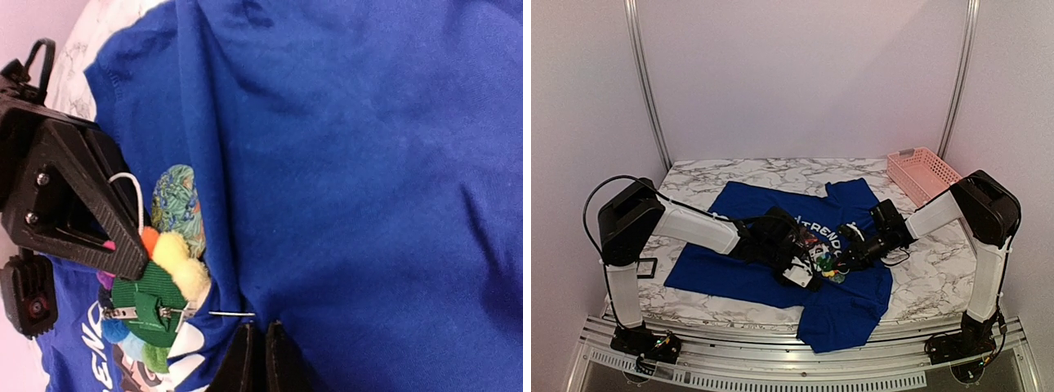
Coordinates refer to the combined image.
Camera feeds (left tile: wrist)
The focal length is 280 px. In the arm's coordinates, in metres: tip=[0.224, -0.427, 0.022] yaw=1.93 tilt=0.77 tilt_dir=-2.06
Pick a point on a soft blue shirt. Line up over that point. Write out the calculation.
Soft blue shirt: pixel (368, 162)
Going straight down, the gripper lands at: (260, 336)
Gap right in the picture ≈ 0.037 m
Gap up in the picture ≈ 0.060 m
Picture right, in the arm's axes = (cos(yaw), sin(yaw)) = (cos(1.93), sin(1.93)) = (-0.352, 0.936)
Picture up, in the arm's axes = (-sin(yaw), cos(yaw)) = (-0.936, -0.352)
Move = gap right × picture right + gap up × picture up = 0.037 × (-0.352, 0.936) + 0.060 × (-0.936, -0.352) = (-0.069, 0.014) m
Target = tip + move = (0.224, -0.427) + (-0.069, 0.014) = (0.155, -0.413) m
Length of the move = √((-0.069)² + 0.014²) = 0.070 m
Lined up to begin with (within 0.02 m)? 0.070 ≥ 0.02, so no
